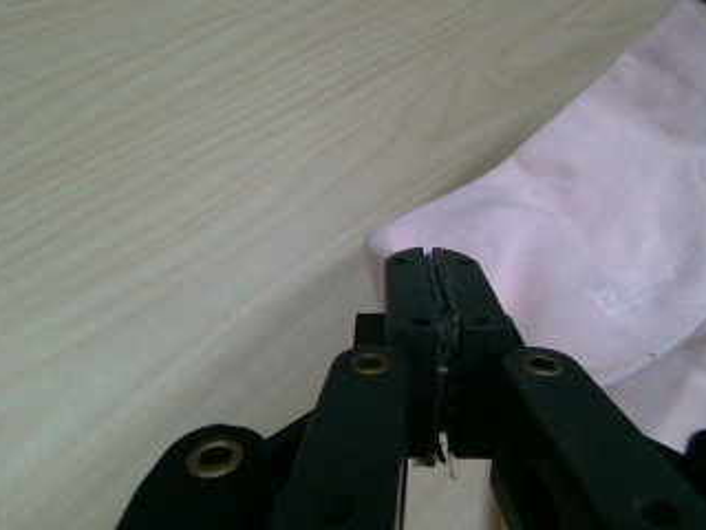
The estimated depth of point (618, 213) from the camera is 13.7 centimeters.
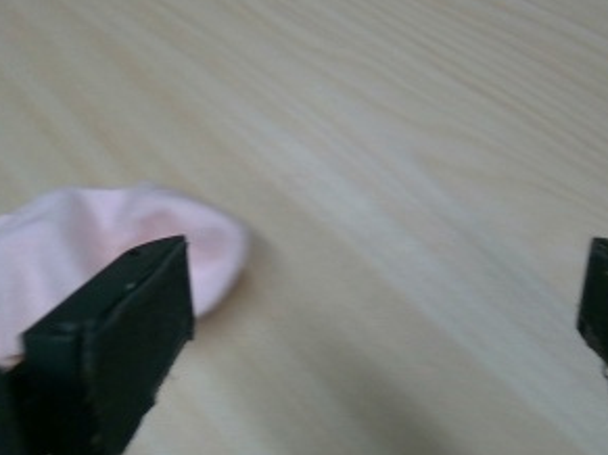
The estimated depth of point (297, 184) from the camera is 20.1 centimeters.
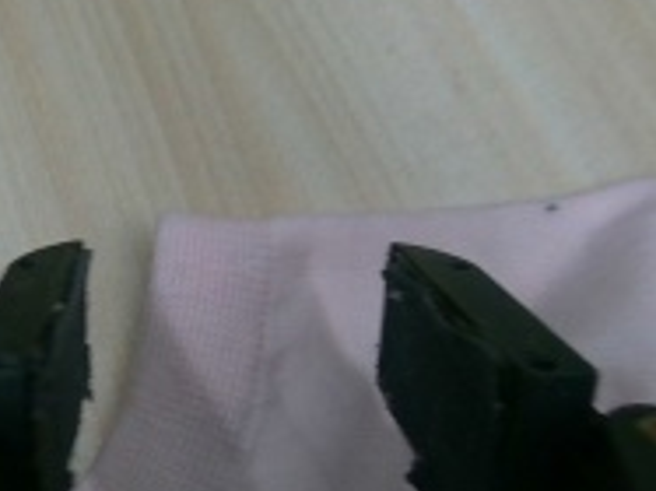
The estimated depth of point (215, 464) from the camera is 11.9 centimeters.
